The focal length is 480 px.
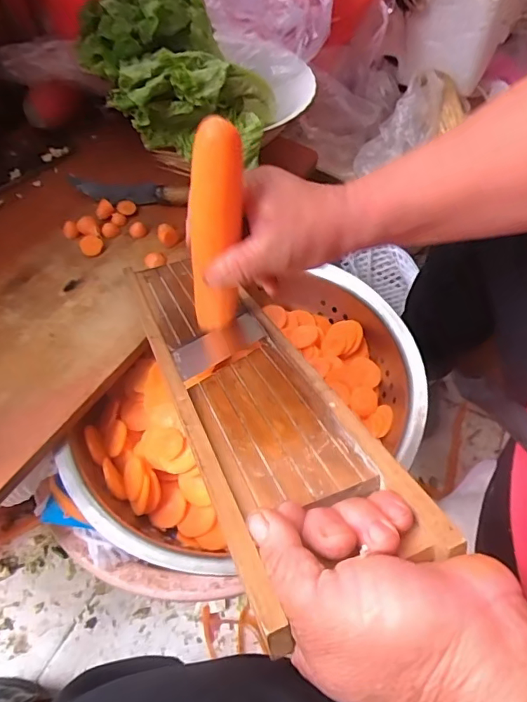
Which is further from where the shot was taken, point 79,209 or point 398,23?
point 398,23

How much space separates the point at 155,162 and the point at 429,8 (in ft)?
1.650

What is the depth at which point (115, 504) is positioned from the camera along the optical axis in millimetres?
449

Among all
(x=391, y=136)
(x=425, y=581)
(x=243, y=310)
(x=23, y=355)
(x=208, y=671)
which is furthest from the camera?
(x=391, y=136)

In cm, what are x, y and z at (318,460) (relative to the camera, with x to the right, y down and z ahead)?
(3.1, 6.1, 26.8)

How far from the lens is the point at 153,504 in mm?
458

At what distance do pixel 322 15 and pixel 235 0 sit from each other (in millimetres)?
115

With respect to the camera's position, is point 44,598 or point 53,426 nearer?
point 53,426

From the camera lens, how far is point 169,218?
0.603 meters

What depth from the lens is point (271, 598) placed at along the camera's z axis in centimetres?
20.3

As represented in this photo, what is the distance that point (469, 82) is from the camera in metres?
0.824

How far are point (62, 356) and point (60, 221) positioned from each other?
0.189 metres

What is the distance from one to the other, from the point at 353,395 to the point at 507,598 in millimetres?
331

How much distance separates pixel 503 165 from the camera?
11.57 inches

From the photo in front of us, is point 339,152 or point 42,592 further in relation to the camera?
point 339,152

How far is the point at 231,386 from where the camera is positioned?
0.334m

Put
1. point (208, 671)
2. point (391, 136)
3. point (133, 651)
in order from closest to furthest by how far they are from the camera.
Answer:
point (208, 671)
point (133, 651)
point (391, 136)

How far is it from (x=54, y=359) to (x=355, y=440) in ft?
1.061

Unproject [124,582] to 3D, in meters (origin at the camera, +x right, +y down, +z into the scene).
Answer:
(-0.131, 0.217, 0.450)

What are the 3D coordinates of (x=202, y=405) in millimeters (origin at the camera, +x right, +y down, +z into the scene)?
(-41, 36, 319)

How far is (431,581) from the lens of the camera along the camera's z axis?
0.182m

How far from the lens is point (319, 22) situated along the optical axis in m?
0.605

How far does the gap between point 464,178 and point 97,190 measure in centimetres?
44.5
